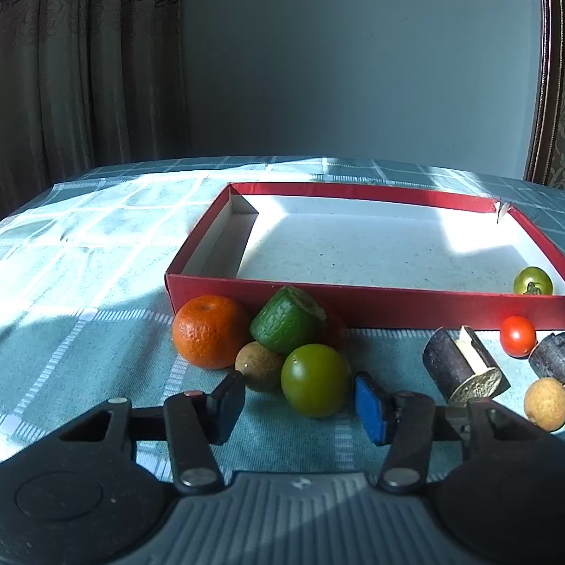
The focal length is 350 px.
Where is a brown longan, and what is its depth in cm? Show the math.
Position in the image: (260, 365)
Edge pixels: (249, 387), (270, 350)
Span in the image = sqrt((270 - 249)^2 + (387 - 350)^2) = 43 px
True span ≈ 2.1 cm
Depth = focal length * true span / span in the image = 350 * 2.1 / 43 = 17.1 cm
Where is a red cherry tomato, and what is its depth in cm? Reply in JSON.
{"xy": [518, 335], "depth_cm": 18.7}
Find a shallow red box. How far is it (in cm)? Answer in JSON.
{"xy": [380, 309], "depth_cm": 20.2}
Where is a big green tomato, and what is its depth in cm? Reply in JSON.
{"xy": [316, 379], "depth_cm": 14.7}
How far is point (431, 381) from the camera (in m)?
0.181
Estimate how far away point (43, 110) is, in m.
0.587
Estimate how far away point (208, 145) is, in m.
1.210
